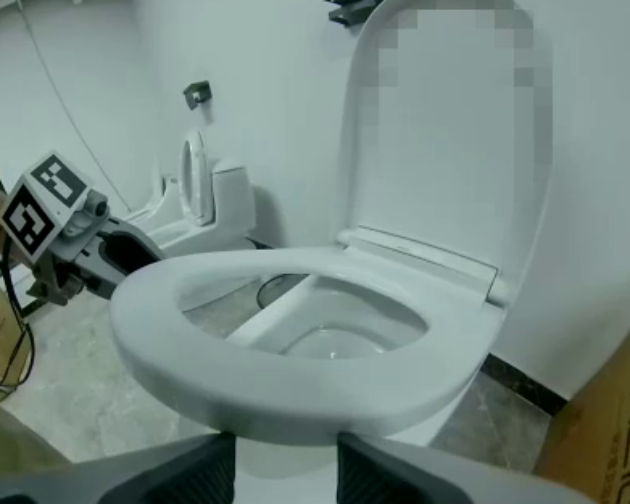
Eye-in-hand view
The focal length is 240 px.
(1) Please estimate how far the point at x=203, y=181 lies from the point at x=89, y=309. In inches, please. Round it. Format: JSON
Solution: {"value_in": 54}
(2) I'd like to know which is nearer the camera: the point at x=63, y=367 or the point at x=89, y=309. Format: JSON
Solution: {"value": "point at x=63, y=367"}
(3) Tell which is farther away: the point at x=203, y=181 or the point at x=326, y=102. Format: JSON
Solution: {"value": "point at x=203, y=181"}
